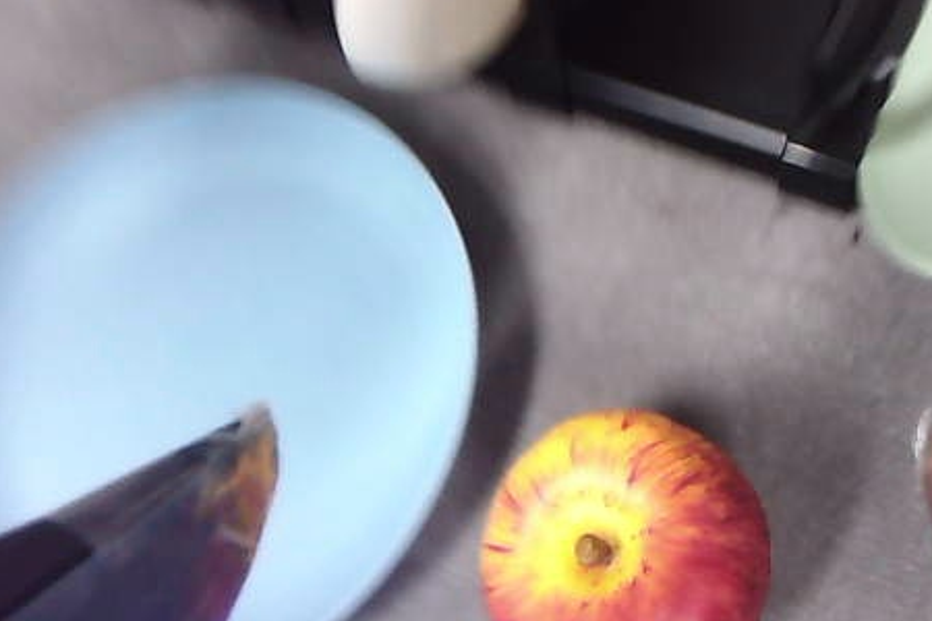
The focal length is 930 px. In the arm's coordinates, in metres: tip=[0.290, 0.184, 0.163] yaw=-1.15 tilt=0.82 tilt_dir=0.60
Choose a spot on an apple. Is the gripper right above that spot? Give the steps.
Apple: at (626, 557)
Spot straight below the gripper: (667, 525)
Error right in the picture ~ -0.009 m
Error up in the picture ~ -0.006 m
Picture right, in the arm's axes = (cos(yaw), sin(yaw)) = (cos(-1.15), sin(-1.15)) = (0.408, -0.913)
Picture up, in the arm's axes = (-sin(yaw), cos(yaw)) = (0.913, 0.408)
Move = error right * picture right + error up * picture up = -0.009 * (0.408, -0.913) + (-0.006) * (0.913, 0.408) = (-0.009, 0.006) m
Target = tip + move = (0.290, 0.184) + (-0.009, 0.006) = (0.281, 0.190) m
Length of the move = sqrt((-0.009)**2 + 0.006**2) = 0.011 m
Lined up (within 0.02 m)? 0.011 < 0.02, so yes
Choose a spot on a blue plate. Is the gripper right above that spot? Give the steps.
Blue plate: at (237, 243)
Spot straight below the gripper: (667, 525)
Error right in the picture ~ -0.156 m
Error up in the picture ~ 0.107 m
Picture right, in the arm's axes = (cos(yaw), sin(yaw)) = (cos(-1.15), sin(-1.15)) = (0.408, -0.913)
Picture up, in the arm's axes = (-sin(yaw), cos(yaw)) = (0.913, 0.408)
Move = error right * picture right + error up * picture up = -0.156 * (0.408, -0.913) + 0.107 * (0.913, 0.408) = (0.034, 0.186) m
Target = tip + move = (0.290, 0.184) + (0.034, 0.186) = (0.324, 0.370) m
Length of the move = sqrt(0.034**2 + 0.186**2) = 0.189 m
Lined up (within 0.02 m)? 0.189 >= 0.02, so no
